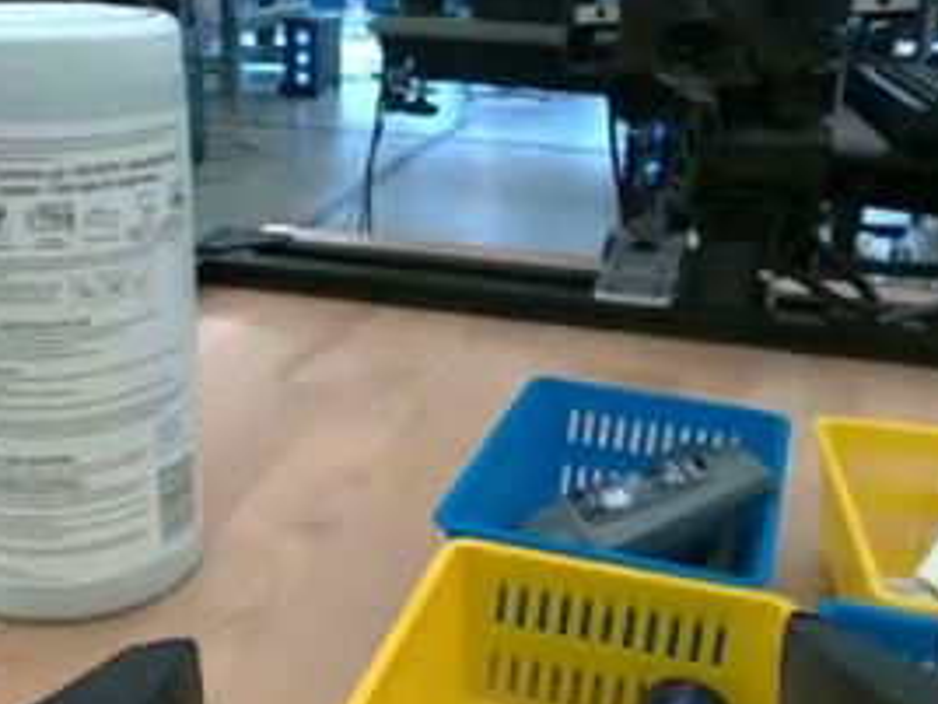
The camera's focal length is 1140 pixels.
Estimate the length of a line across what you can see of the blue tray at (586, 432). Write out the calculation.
Actual size ≈ 12.0 cm
Edge pixels: (477, 452), (777, 502)
Apparent size = sqrt((777 - 477)^2 + (502 - 452)^2) = 304 px
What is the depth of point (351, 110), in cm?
436.9
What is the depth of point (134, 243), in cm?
38.1
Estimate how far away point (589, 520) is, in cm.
41.5
